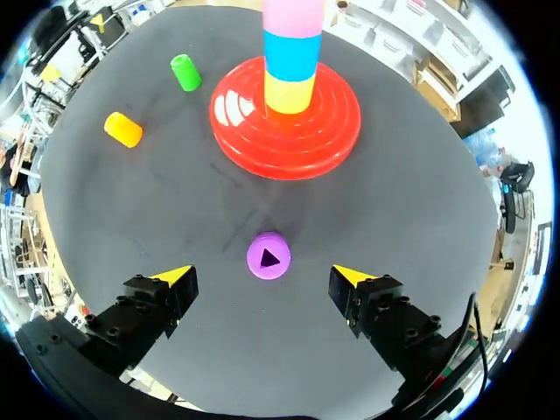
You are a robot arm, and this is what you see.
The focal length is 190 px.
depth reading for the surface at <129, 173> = 7.5 in
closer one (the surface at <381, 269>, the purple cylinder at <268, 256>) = the purple cylinder at <268, 256>
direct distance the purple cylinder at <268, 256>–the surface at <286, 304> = 3.2 in
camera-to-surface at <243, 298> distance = 6.8 in
